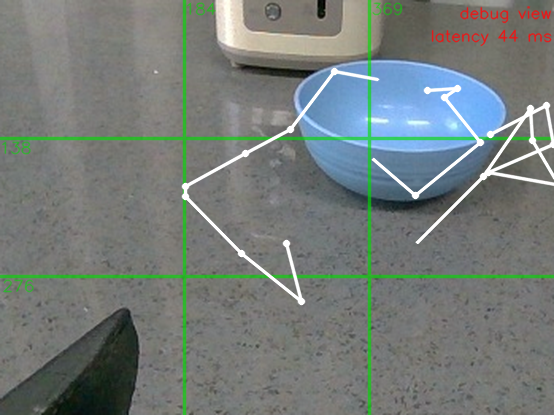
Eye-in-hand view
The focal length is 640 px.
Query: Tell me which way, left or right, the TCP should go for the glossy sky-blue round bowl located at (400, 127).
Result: right
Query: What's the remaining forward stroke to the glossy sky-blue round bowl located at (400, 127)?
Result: 35.2 cm
